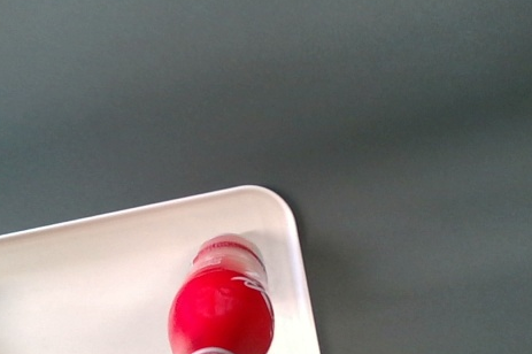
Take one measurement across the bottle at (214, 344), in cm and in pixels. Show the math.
Real span ~ 4.1 cm
Opposite edges: (170, 344), (270, 344)
Apparent span = 270 - 170 = 100 px
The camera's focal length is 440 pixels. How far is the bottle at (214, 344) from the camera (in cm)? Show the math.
Depth = focal length * real span / apparent span = 440 * 4.1 / 100 = 18.0 cm
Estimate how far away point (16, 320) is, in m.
0.354
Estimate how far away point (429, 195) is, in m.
0.330
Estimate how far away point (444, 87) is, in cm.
32.6
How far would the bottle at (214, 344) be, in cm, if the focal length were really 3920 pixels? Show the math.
Depth = focal length * real span / apparent span = 3920 * 4.1 / 100 = 160.7 cm
